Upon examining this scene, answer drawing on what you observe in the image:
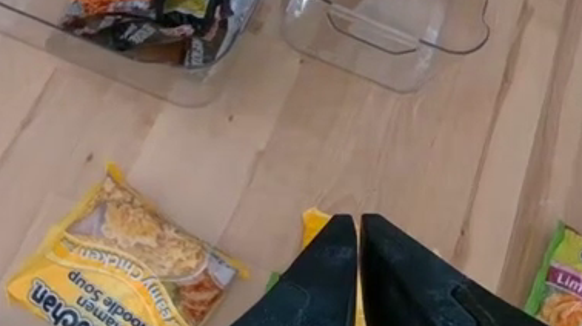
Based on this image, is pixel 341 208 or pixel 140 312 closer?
pixel 140 312

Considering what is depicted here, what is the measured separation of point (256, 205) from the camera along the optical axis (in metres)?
0.418

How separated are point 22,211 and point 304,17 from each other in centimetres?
28.7

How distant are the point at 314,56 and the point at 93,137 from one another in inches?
7.98

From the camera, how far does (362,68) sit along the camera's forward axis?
0.460 meters

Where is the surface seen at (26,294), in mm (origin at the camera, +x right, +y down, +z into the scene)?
(-181, 90, 355)

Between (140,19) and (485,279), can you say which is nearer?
(140,19)

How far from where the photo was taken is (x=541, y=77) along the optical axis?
0.485m

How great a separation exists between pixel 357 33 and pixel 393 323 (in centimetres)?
41.9

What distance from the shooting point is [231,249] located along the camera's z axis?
407 millimetres

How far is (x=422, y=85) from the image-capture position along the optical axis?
1.523 feet

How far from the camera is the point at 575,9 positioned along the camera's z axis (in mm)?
511

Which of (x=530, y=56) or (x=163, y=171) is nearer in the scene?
(x=163, y=171)

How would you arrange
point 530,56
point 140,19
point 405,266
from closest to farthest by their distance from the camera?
1. point 405,266
2. point 140,19
3. point 530,56

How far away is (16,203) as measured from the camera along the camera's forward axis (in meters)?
0.394

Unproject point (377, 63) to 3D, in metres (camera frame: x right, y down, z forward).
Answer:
(0.082, -0.093, 0.463)

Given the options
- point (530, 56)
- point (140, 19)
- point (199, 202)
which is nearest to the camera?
point (140, 19)

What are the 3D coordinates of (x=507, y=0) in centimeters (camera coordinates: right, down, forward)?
(22.6, -16.9, 50.1)

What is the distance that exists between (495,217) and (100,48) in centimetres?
37.7

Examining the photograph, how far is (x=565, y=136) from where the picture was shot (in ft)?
1.552

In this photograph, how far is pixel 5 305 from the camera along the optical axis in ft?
1.238

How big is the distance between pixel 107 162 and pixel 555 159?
1.332 ft

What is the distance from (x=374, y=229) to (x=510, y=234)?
39.8cm
